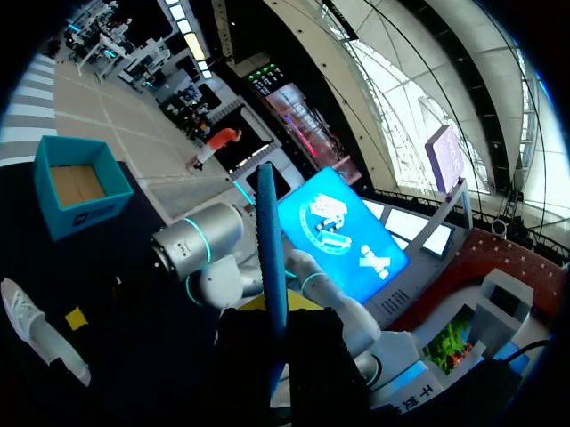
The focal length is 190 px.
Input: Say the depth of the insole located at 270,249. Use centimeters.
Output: 7.2 cm, roughly.
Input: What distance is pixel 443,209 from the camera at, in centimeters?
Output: I'd estimate 161.8 cm.
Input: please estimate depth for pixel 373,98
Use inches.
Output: I'd estimate 186.5 in.
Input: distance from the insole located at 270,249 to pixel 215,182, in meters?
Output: Roughly 6.343 m in a straight line.
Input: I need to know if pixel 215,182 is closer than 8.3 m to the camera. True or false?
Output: true
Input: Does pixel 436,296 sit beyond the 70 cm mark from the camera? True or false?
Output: true
